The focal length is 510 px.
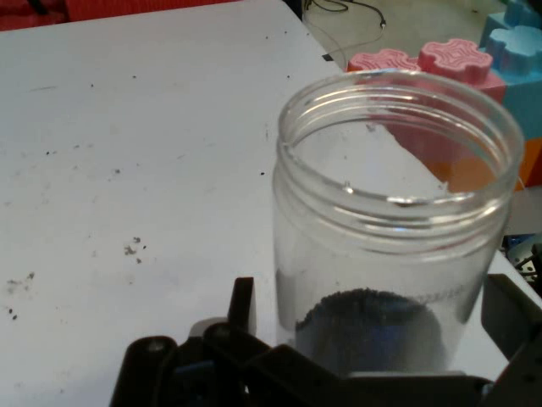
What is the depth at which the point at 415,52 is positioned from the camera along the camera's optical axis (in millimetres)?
1791

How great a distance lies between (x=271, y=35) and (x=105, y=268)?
0.38m

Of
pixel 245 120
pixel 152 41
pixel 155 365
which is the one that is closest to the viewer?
pixel 155 365

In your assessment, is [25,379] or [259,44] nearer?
[25,379]

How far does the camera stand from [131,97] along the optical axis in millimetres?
507

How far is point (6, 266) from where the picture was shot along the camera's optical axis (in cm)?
34.4

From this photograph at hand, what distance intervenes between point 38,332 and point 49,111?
0.854 ft

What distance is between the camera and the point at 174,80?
531 mm

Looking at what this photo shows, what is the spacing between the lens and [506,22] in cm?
119.5

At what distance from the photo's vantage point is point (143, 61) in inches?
22.28

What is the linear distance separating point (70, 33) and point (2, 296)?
407 millimetres

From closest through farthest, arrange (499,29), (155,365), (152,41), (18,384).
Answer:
(155,365), (18,384), (152,41), (499,29)

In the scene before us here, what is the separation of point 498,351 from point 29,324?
0.27 m

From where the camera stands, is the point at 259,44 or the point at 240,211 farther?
the point at 259,44

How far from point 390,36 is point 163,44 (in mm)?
1481

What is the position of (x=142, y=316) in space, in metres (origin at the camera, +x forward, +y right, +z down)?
(0.310, -0.078, 0.068)

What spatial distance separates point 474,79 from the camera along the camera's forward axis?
1027 mm

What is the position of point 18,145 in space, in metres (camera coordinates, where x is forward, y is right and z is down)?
(0.450, -0.220, -0.051)

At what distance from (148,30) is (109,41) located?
49 mm

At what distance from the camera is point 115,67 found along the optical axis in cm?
55.6

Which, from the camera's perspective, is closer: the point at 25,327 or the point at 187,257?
the point at 25,327

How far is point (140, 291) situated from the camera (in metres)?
0.33

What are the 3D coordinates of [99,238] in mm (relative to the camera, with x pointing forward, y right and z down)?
(362, -121, 25)
